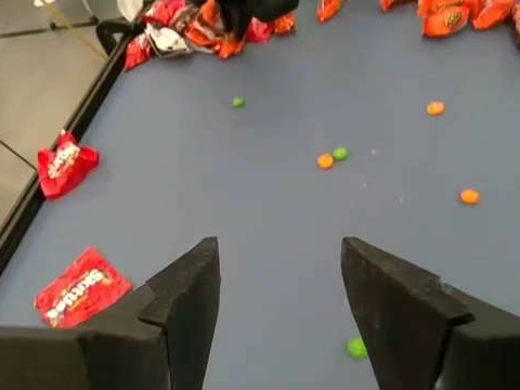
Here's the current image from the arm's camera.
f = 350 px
The red wrapper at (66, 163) would linger in the frame longest under a pan in which direction, left or right? left
If the red wrapper were slid left in the camera's view with the gripper held still, would the two get closer? no
